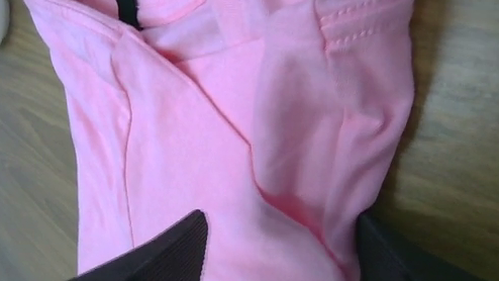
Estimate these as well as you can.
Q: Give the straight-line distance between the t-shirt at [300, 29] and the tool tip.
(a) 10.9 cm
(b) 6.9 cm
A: (b) 6.9 cm
